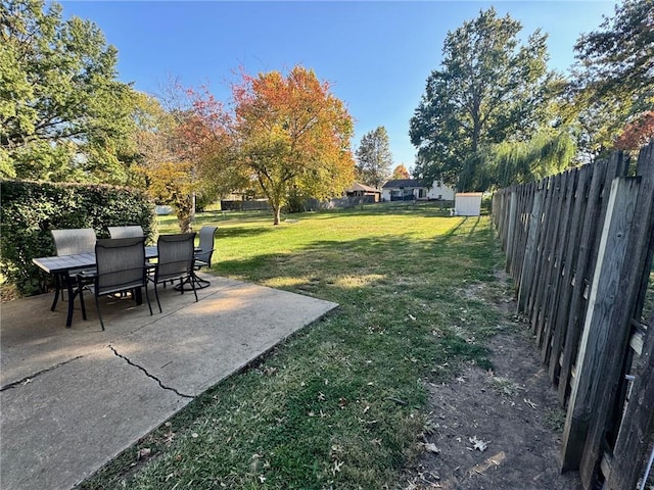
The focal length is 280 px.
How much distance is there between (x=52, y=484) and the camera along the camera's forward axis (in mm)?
1525

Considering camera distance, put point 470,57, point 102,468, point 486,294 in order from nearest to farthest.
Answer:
point 102,468
point 486,294
point 470,57

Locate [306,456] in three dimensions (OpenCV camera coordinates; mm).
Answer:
(-128, 1300, 1713)

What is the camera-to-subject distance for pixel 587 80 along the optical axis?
13.0 metres

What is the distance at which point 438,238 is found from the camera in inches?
400

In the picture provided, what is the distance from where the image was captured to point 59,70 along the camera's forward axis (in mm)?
12609

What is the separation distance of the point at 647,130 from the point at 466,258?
16.9 meters

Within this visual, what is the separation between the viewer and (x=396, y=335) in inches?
126

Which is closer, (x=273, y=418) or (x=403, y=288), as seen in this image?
(x=273, y=418)

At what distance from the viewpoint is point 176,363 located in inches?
104

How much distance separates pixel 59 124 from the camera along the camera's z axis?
12969 millimetres

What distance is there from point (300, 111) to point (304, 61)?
301 centimetres

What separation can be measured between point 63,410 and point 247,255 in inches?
229

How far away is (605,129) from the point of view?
71.4 feet

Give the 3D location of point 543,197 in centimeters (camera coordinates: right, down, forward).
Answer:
(254, -56, 329)

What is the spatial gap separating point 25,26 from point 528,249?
63.8ft

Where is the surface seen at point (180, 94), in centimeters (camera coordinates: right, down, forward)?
(-746, -767, 1421)

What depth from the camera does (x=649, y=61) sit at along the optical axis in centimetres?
1097

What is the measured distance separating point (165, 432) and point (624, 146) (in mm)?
27471

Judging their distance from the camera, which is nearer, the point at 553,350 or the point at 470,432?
the point at 470,432

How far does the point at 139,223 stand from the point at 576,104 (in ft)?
65.5

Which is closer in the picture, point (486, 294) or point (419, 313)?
point (419, 313)

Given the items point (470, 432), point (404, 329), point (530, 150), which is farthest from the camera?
point (530, 150)
